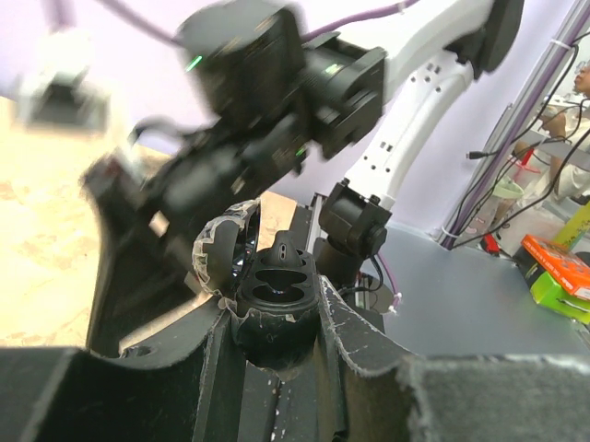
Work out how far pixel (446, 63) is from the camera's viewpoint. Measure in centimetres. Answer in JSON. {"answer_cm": 40.6}
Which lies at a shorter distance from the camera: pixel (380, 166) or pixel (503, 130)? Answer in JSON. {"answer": "pixel (380, 166)"}
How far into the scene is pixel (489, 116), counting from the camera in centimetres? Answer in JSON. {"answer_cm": 67.5}
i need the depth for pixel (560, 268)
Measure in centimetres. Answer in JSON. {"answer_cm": 66.8}
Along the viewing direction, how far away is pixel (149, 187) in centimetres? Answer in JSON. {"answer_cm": 20.4}
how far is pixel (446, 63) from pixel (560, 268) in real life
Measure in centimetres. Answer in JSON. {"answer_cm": 49.4}
